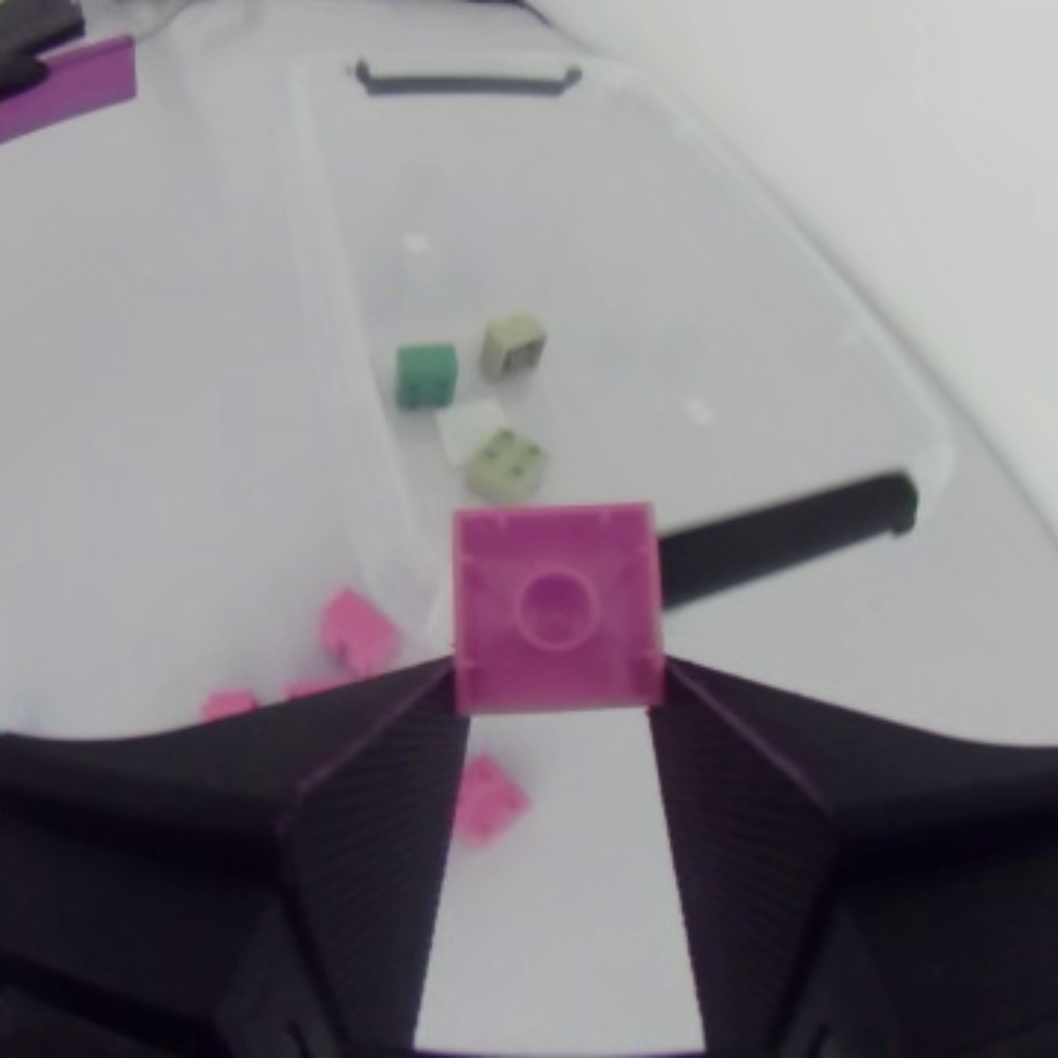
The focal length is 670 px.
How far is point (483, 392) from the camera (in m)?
0.389
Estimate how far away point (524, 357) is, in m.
0.388
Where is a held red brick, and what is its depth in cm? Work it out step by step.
Position in the image: (556, 601)
Opposite edges: (554, 505), (560, 711)
Size in pixels = √((560 - 554)² + (711 - 505)²) = 206 px
Real size ≈ 3.1 cm
Depth = focal length · real size / size in pixels = 670 · 3.1 / 206 = 10.1 cm
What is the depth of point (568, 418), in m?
0.393
